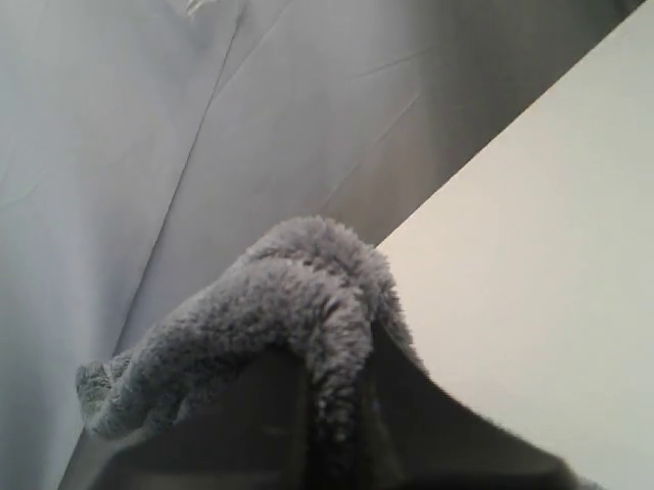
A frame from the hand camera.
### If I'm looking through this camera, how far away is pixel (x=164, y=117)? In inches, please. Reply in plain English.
Looking through the camera, pixel (x=164, y=117) is about 29.7 in away.

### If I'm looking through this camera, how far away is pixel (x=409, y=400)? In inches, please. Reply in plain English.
Looking through the camera, pixel (x=409, y=400) is about 2.9 in away.

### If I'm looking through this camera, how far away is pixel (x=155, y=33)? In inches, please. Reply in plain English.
Looking through the camera, pixel (x=155, y=33) is about 28.1 in away.

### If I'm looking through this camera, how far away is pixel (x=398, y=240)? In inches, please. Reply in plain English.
Looking through the camera, pixel (x=398, y=240) is about 16.2 in away.

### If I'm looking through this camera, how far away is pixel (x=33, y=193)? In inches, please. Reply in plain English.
Looking through the camera, pixel (x=33, y=193) is about 29.7 in away.

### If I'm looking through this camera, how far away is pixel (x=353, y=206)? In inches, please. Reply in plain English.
Looking through the camera, pixel (x=353, y=206) is about 34.0 in away.

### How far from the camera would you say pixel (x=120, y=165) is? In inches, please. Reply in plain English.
Measured from the camera, pixel (x=120, y=165) is 30.2 in away.

